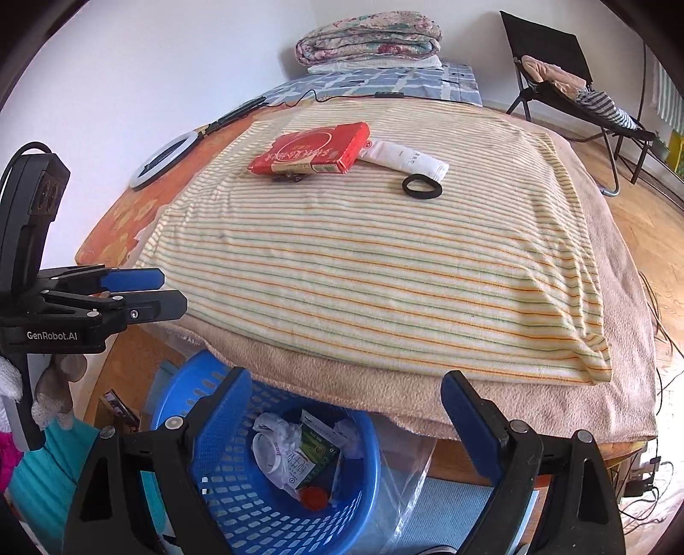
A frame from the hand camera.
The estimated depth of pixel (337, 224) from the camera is 23 cm.
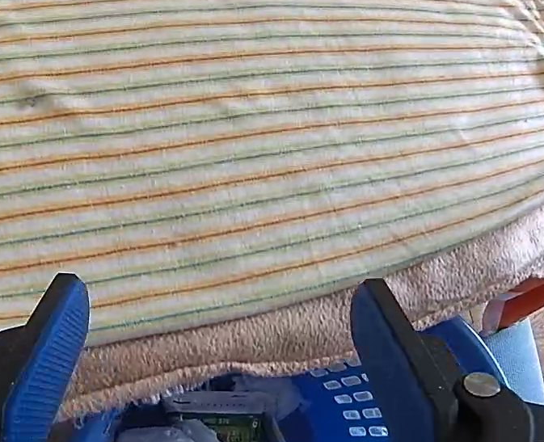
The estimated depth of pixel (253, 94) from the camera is 20 cm.
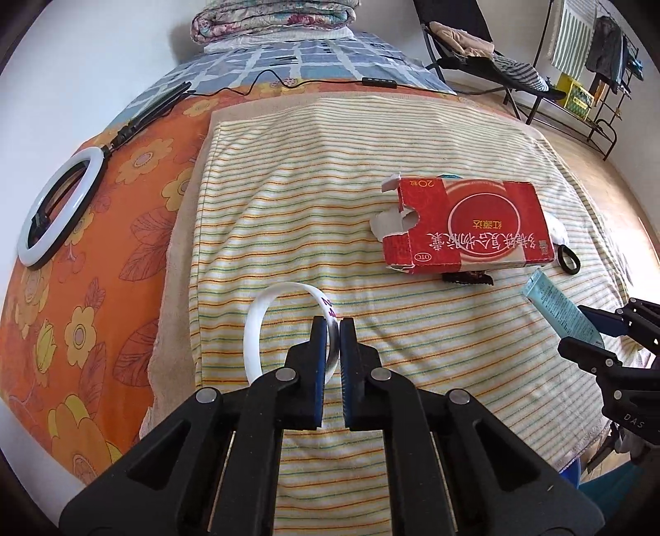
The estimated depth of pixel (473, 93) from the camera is 126 cm.
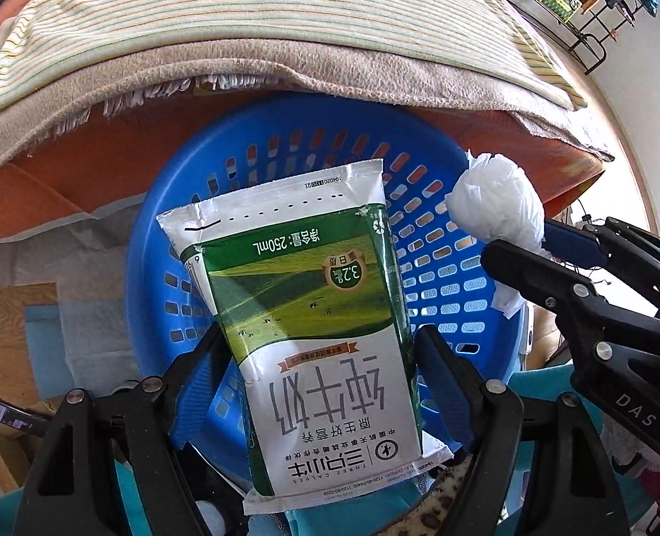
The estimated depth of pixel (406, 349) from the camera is 10 cm.
